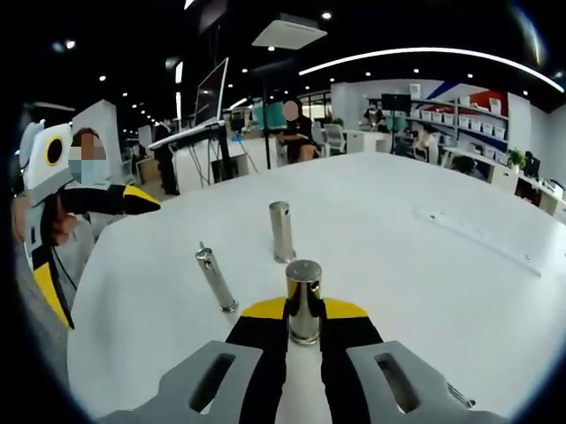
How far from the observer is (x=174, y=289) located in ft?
0.527

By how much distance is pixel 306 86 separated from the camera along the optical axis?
490.1 centimetres

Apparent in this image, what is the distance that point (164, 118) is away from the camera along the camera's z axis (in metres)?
3.476

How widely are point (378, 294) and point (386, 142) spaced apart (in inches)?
157.22

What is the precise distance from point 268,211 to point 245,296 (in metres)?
0.178

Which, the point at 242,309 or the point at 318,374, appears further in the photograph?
the point at 242,309

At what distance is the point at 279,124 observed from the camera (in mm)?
1634

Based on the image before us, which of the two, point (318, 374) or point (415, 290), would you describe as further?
point (415, 290)

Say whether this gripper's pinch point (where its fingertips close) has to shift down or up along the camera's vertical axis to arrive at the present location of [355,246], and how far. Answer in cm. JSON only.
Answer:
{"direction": "up", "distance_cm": 2.4}

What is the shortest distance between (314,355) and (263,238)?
6.46 inches

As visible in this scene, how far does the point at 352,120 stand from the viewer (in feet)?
15.846

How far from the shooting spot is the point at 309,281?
9.7cm

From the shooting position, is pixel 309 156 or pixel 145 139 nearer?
pixel 309 156

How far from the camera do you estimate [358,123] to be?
187.57 inches

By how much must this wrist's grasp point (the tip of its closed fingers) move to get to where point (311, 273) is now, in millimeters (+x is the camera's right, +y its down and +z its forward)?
(5, -29, -24)

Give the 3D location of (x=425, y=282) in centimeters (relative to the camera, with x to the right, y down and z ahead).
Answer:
(13.5, 6.9, 15.0)

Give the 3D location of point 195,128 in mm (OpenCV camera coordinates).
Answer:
(-304, -266, 468)

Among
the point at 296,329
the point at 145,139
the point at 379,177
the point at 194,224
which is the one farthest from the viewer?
the point at 145,139

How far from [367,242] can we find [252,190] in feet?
0.944

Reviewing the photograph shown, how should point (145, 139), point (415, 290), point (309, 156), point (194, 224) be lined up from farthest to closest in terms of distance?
point (145, 139) → point (309, 156) → point (194, 224) → point (415, 290)

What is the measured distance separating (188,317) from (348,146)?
11.796 feet

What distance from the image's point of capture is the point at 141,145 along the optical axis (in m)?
3.189

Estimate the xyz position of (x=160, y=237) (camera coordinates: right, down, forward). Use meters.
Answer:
(-0.226, 0.036, 0.255)

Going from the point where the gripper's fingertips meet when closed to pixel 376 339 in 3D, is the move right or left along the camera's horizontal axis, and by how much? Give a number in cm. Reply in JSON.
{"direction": "right", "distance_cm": 2.8}

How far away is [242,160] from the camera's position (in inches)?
79.78

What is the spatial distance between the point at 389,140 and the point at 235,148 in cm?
310.3

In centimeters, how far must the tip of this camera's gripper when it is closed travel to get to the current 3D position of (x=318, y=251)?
9.4
